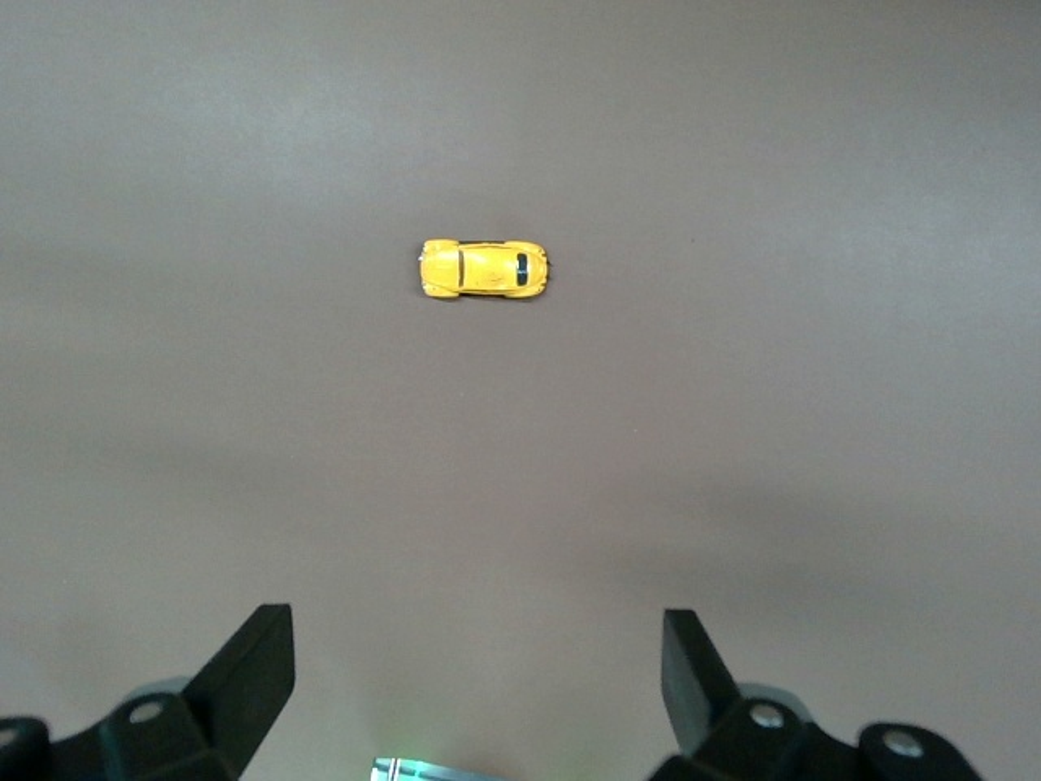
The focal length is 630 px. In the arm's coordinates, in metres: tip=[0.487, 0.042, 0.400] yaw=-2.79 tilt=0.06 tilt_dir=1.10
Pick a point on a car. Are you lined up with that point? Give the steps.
Car: at (511, 269)
Spot straight below the gripper: (526, 390)
Offset right in the image ≈ -0.009 m
Offset up in the image ≈ 0.106 m
Image right, in the arm's axes = (cos(yaw), sin(yaw)) = (cos(-2.79), sin(-2.79)) = (-0.939, -0.344)
Image up, in the arm's axes = (-sin(yaw), cos(yaw)) = (0.344, -0.939)
Move = offset right * image right + offset up * image up = -0.009 * (-0.939, -0.344) + 0.106 * (0.344, -0.939) = (0.045, -0.096) m
Target = tip + move = (0.487, 0.042) + (0.045, -0.096) = (0.532, -0.054) m
Length of the move = sqrt(0.045^2 + (-0.096)^2) = 0.106 m
Lined up (within 0.02 m)? 0.106 >= 0.02, so no
